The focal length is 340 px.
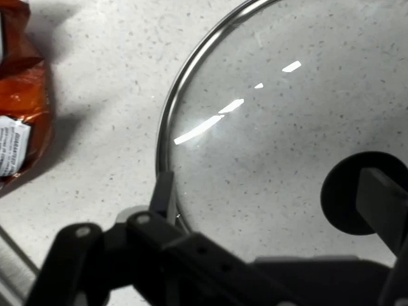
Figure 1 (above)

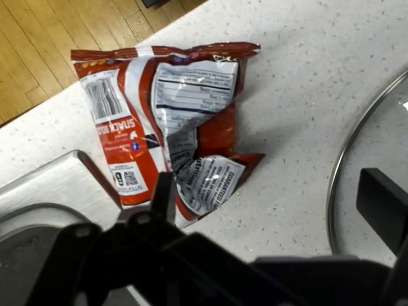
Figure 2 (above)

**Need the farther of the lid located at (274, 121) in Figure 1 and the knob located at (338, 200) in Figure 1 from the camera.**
the lid

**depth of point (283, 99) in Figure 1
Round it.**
10 inches

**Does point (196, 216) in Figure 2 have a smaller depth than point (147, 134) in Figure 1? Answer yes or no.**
yes

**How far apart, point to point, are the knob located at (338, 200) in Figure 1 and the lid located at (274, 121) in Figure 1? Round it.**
3 inches

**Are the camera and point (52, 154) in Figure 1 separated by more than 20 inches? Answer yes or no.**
no

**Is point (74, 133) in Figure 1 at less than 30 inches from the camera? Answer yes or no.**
yes

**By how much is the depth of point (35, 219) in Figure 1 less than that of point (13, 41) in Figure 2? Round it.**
30 inches

